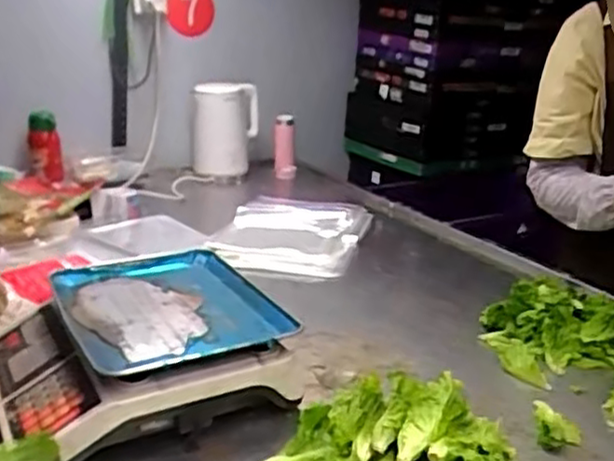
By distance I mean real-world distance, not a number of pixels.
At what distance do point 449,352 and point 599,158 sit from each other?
0.395 m

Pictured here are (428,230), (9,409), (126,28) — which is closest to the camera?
(9,409)

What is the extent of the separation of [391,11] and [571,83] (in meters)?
1.448

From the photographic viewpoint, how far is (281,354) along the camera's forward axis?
834mm

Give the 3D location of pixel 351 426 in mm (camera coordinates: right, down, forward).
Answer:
(49, 214, 761)

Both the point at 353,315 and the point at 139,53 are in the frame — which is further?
the point at 139,53

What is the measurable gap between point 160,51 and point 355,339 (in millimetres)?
1402

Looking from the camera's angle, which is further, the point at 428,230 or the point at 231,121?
the point at 231,121

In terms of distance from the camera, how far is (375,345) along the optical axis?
1041mm

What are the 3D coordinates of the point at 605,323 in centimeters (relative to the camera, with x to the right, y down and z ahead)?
(43.2, 13.4, 99.0)

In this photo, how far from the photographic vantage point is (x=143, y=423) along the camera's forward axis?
759 millimetres

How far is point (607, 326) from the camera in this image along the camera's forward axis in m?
0.988

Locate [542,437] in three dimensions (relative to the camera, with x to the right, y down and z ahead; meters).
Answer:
(0.271, 0.238, 0.791)

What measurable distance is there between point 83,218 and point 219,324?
0.877 metres

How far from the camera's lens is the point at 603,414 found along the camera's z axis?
84.6 centimetres

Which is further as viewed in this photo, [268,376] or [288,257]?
[288,257]

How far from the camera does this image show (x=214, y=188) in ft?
6.938

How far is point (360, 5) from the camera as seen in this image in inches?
107.83

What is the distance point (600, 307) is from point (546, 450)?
1.064 ft

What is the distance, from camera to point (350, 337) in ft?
3.548

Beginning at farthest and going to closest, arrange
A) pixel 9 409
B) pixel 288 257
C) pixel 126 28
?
pixel 126 28 → pixel 288 257 → pixel 9 409

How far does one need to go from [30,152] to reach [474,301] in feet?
4.134

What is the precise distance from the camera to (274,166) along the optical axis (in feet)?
7.353
